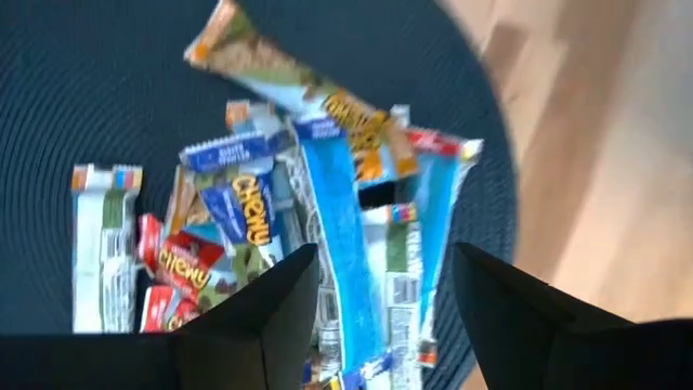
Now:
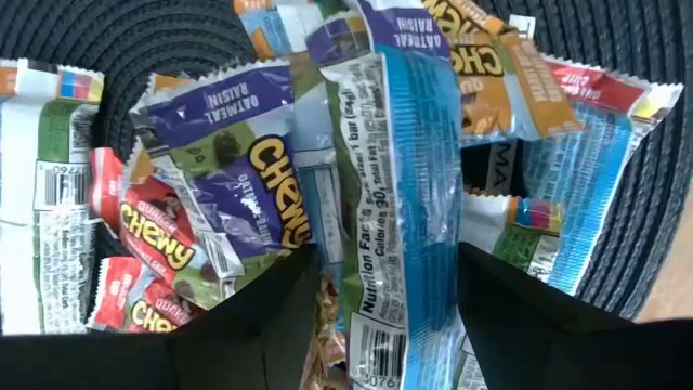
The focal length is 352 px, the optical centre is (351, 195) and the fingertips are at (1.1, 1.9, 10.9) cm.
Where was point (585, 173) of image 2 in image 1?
[436, 191]
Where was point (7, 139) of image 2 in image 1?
[80, 216]
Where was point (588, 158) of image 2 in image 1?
[437, 183]
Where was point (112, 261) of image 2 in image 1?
[152, 290]
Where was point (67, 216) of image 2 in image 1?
[120, 264]
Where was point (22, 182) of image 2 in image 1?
[91, 244]
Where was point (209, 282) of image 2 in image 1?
[222, 293]
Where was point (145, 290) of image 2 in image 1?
[176, 308]
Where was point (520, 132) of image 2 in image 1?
[389, 177]
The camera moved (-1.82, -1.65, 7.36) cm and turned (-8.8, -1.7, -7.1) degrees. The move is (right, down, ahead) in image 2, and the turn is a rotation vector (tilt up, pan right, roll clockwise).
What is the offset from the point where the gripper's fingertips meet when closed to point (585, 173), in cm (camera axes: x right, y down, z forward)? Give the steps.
In image 1: (436, 191)
Lens distortion: small
Without the rotation = (436, 191) rotated by (8.8, 1.7, 7.1) degrees = (451, 148)
Parallax in x = 451 - 585 = -134 px
Pixels from centre = 451 - 351 = 100 px
Depth = (focal length · move right - pixels from centre · move ahead) / parallax = (352 · (-1.82) - 100 · 7.36) / (-134) = (-640.64 - 736) / (-134) = -1376.64 / (-134) = 10.3 cm
Right of the camera = (x - centre x) · depth / focal length = (585 - 351) · 10.3 / 352 = 6.8 cm
Down from the camera = (y - centre y) · depth / focal length = (173 - 195) · 10.3 / 352 = -0.6 cm
Offset = (right, down, depth) - fingertips = (6.8, -0.6, 10.3) - (1.1, 1.9, 10.9) = (5.7, -2.5, -0.6) cm
Would the fingertips close on that exact spot? no
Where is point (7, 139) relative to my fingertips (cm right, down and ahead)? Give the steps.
In image 1: (80, 216)
Lens distortion: small
Without the rotation = (80, 216) rotated by (8.8, 1.7, 7.1) degrees = (97, 129)
Parallax in x = 97 - 7 = 90 px
Pixels from centre = 97 - 351 = -254 px
Depth = (focal length · move right - pixels from centre · move ahead) / parallax = (352 · (-1.82) - (-254) · 7.36) / 90 = (-640.64 - (-1869.44)) / 90 = 1228.8 / 90 = 13.7 cm
Right of the camera ≈ -13.6 cm
Down from the camera ≈ -2.2 cm
Offset = (right, down, depth) - fingertips = (-13.6, -2.2, 13.7) - (1.1, 1.9, 10.9) = (-14.7, -4.1, 2.8) cm
Would the fingertips close on that exact spot? no
